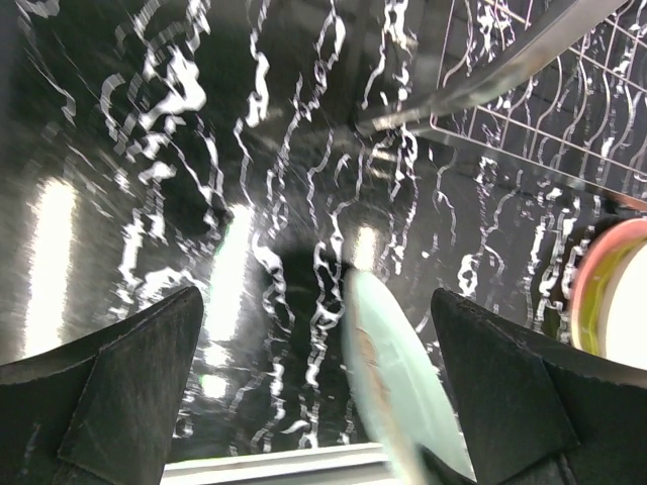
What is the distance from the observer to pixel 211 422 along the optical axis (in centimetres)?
32.1

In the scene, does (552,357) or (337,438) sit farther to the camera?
(337,438)

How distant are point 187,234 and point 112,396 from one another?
219mm

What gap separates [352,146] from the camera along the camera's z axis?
0.335 metres

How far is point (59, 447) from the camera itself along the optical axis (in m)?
0.067

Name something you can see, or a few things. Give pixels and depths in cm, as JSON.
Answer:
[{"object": "glossy black white-veined tabletop", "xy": [131, 121], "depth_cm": 26.5}]

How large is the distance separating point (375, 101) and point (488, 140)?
136mm

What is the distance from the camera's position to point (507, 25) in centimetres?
38.4

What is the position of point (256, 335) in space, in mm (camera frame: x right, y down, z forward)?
(-57, 74, 326)

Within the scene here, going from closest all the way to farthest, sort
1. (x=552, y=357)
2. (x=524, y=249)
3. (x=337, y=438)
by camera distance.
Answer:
(x=552, y=357) < (x=337, y=438) < (x=524, y=249)

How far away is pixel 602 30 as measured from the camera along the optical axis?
439mm

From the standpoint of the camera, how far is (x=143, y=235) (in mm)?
279

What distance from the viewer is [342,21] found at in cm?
31.4

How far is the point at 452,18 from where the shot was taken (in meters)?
0.356

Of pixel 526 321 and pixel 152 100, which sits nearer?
pixel 152 100

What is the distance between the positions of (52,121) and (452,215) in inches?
13.22

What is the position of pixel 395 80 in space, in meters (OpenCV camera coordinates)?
(0.062, -0.145, 0.342)

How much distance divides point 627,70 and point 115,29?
1.792 ft
